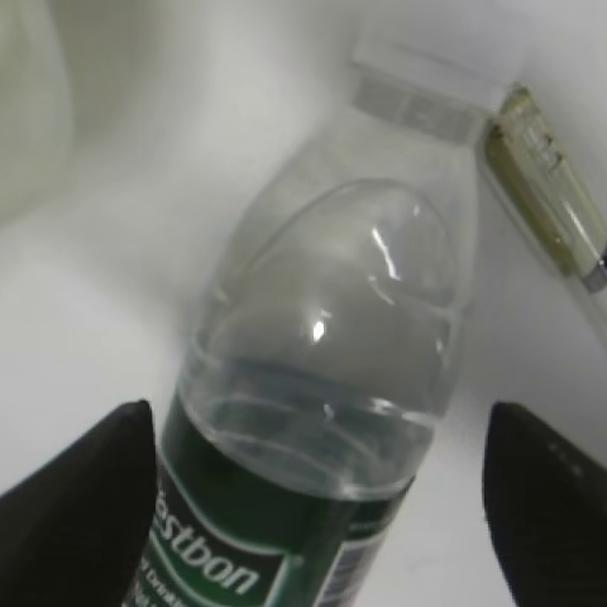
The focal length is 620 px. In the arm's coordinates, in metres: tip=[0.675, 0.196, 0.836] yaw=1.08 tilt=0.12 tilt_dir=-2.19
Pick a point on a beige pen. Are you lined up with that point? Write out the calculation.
Beige pen: at (588, 242)
Going straight down, the gripper lands at: (316, 435)
Gap right in the picture ≈ 0.061 m
Gap up in the picture ≈ 0.028 m
Picture right, in the arm's axes = (cos(yaw), sin(yaw)) = (cos(1.08), sin(1.08)) = (0.471, 0.882)
Picture up, in the arm's axes = (-sin(yaw), cos(yaw)) = (-0.882, 0.471)
Move = gap right × picture right + gap up × picture up = 0.061 × (0.471, 0.882) + 0.028 × (-0.882, 0.471) = (0.004, 0.067) m
Target = tip + move = (0.675, 0.196) + (0.004, 0.067) = (0.679, 0.263) m
Distance to move = √(0.004² + 0.067²) = 0.067 m
Lined up (within 0.02 m)? 0.067 ≥ 0.02, so no
